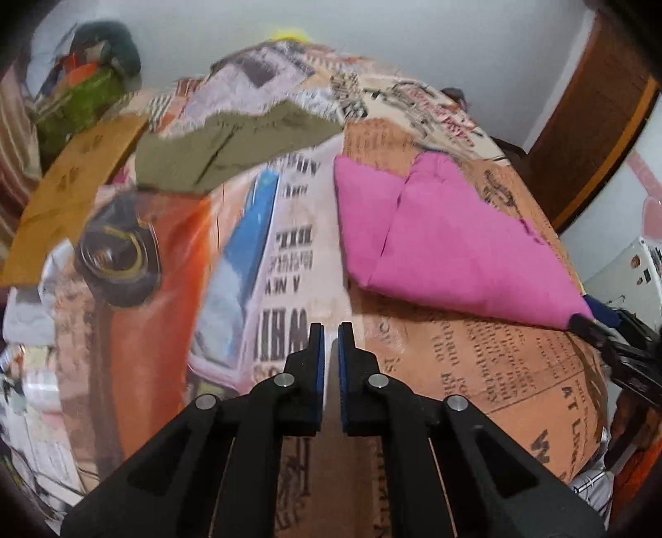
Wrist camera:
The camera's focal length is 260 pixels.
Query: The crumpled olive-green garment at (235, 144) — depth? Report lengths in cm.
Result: Somewhere near 35.5 cm.
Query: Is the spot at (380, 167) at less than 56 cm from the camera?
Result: yes
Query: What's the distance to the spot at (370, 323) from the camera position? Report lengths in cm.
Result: It's roughly 14.1 cm from the lens.
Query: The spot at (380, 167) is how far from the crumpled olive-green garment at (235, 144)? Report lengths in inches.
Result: My estimate is 9.5 in.
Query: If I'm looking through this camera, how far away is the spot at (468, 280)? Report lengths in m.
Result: Roughly 0.140 m.
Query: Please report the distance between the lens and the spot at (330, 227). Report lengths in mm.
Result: 188 mm from the camera.
